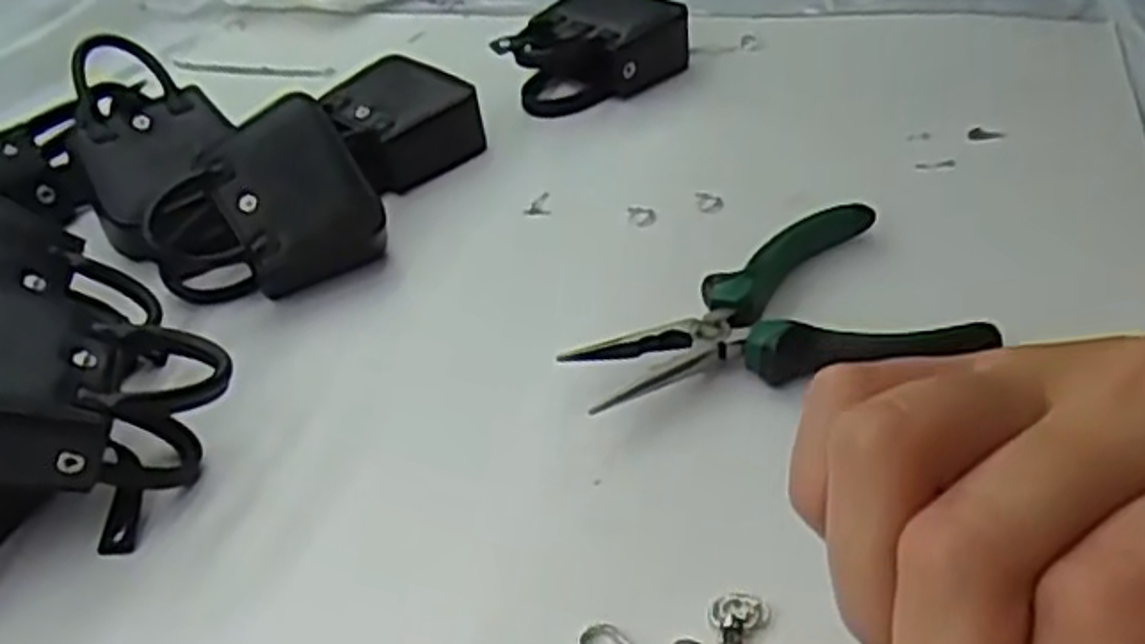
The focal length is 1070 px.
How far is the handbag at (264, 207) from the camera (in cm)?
48.2
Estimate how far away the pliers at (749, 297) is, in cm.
41.9
